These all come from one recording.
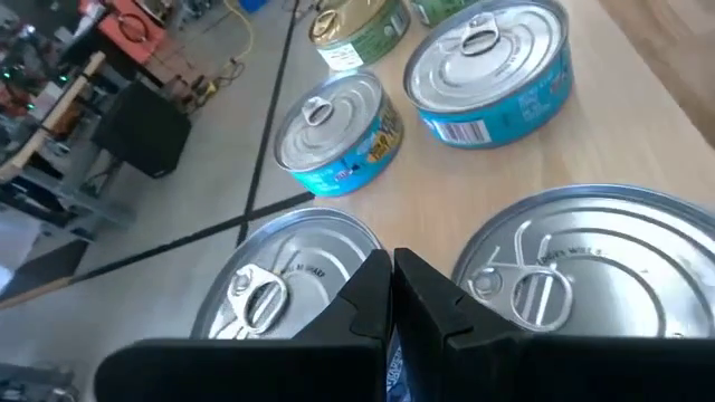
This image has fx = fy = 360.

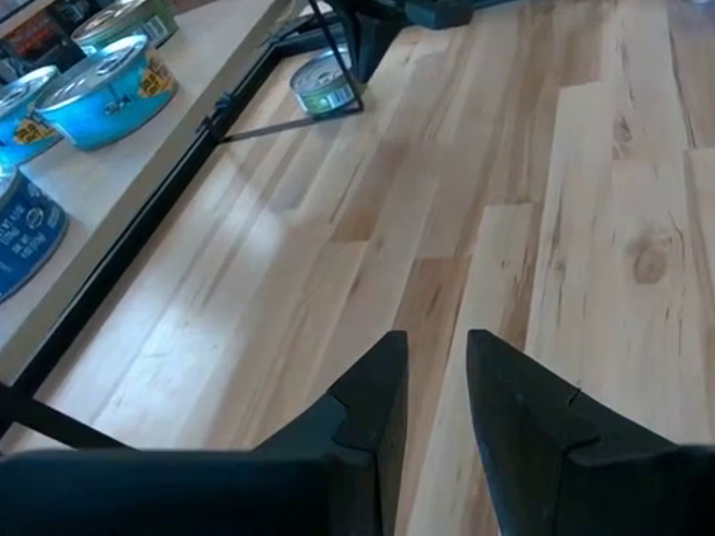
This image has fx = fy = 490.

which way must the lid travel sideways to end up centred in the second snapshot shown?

right

